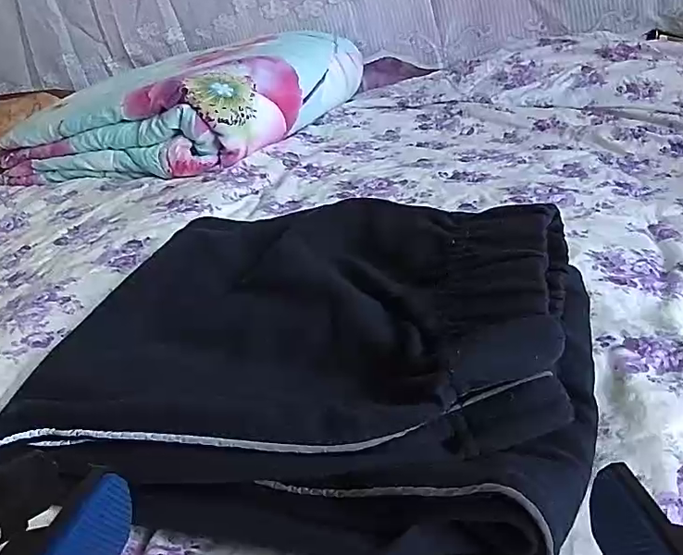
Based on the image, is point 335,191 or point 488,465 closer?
point 488,465

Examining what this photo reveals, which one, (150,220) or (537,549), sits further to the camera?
(150,220)

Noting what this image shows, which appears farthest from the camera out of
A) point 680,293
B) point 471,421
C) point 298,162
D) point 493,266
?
point 298,162

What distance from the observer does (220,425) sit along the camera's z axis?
0.20 m

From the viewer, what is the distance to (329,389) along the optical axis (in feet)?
0.73

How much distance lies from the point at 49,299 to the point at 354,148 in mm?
431

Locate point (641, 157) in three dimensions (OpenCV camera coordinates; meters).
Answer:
(0.327, -0.136, 0.552)

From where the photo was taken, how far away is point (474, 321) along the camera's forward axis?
0.21 meters

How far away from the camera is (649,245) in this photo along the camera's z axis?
36.6 cm

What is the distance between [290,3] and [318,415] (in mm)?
895

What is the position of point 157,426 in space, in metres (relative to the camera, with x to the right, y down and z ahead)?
(-0.069, 0.055, 0.199)

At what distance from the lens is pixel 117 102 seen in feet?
2.12

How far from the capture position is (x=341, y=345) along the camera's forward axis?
9.53 inches

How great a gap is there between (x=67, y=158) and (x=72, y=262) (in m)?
0.35

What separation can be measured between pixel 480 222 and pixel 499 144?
448 mm

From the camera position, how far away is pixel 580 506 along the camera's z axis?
0.17 meters

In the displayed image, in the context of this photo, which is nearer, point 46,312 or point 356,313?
point 356,313

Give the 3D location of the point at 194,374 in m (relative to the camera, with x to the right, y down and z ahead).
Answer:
(-0.064, 0.041, 0.238)

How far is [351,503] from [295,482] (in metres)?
0.02

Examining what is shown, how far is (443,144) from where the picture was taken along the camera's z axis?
27.04 inches

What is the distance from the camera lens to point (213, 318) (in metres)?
0.28

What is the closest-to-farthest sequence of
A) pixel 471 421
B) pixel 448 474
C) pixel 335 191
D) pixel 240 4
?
1. pixel 448 474
2. pixel 471 421
3. pixel 335 191
4. pixel 240 4
